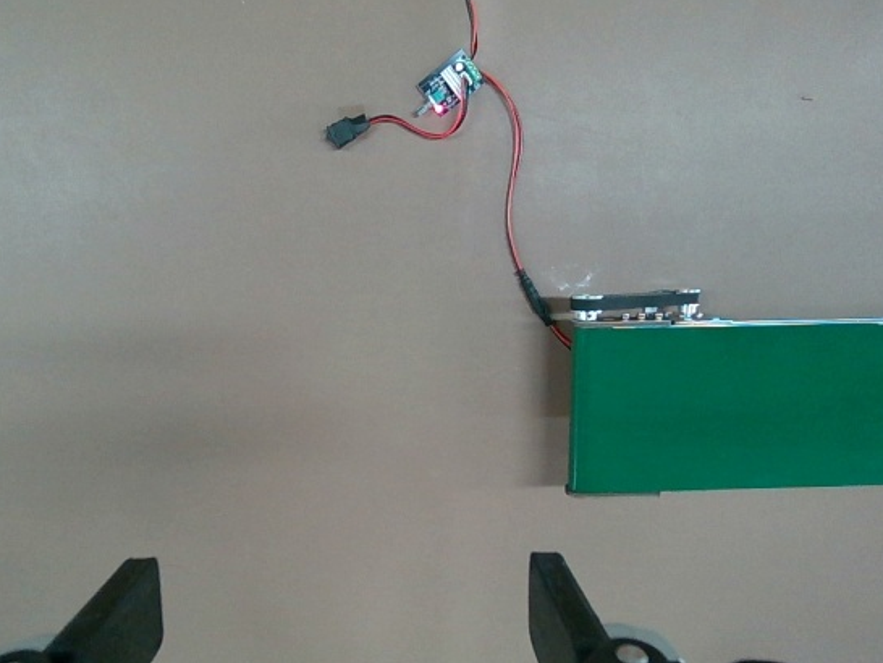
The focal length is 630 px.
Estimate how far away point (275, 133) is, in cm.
56.7
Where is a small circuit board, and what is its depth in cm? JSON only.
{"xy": [456, 80], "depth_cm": 55.0}
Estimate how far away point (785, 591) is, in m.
0.648
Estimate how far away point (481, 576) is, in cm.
64.4
